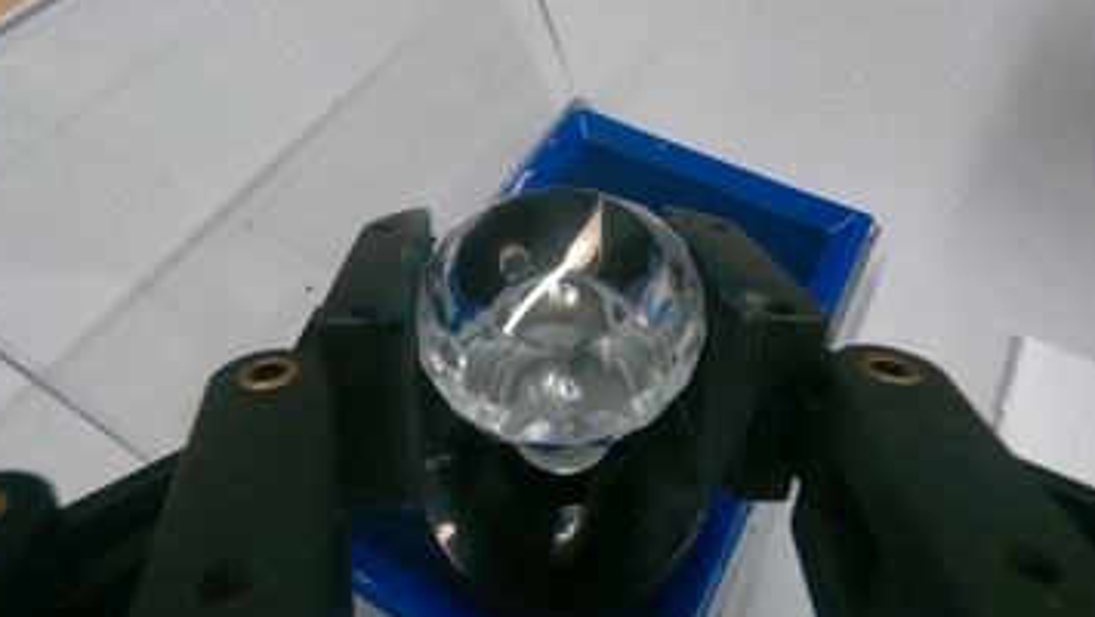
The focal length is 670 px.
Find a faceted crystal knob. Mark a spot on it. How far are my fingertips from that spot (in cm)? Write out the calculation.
Where the fingertips would meet: at (542, 283), depth ≈ 10.8 cm
Faceted crystal knob: at (559, 306), depth ≈ 8.2 cm
Forward = object depth - fingertip depth = 8.2 - 10.8 = -2.6 cm
Right of the fingertips ≈ 0.1 cm
Down from the fingertips ≈ 0.4 cm
Straight-line distance = √(forward² + right² + down²) = √((-2.6)² + 0.1² + 0.4²) = 2.6 cm
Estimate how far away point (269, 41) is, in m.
0.236
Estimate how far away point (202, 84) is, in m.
0.224
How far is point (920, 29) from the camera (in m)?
0.227
